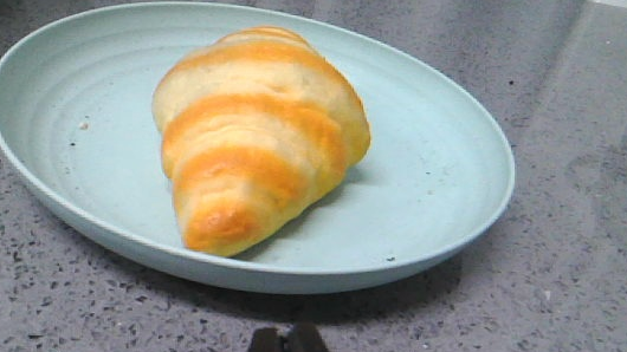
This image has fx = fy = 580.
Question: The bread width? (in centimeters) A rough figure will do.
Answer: 7cm.

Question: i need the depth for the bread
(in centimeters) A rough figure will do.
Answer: 20cm.

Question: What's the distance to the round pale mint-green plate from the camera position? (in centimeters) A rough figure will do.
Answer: 25cm.

